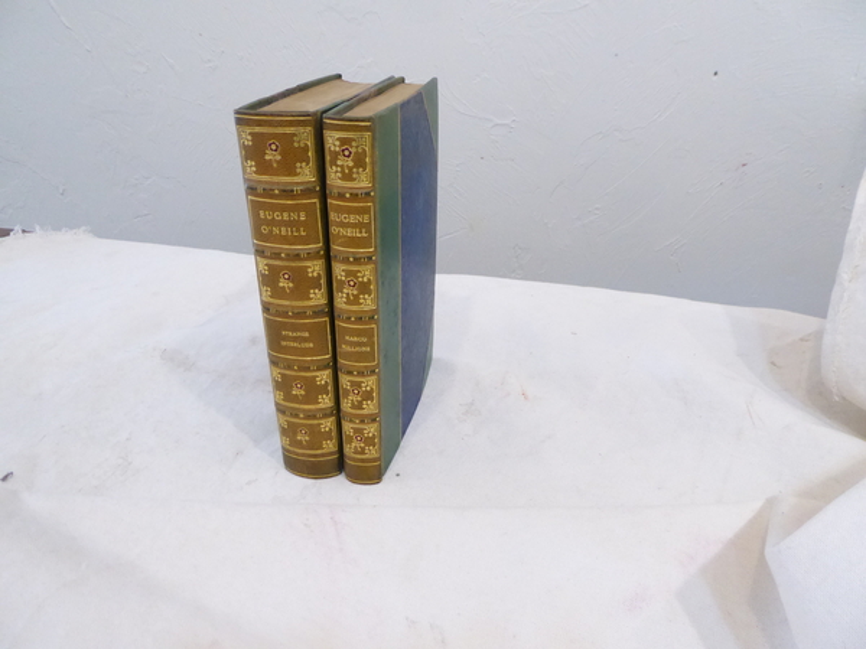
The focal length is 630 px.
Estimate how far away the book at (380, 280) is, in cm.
38.2
